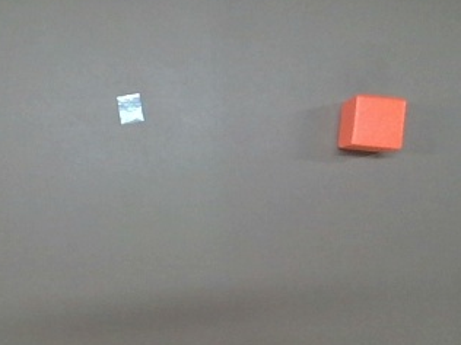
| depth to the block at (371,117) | 21.5 inches |
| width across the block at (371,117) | 2.4 inches |
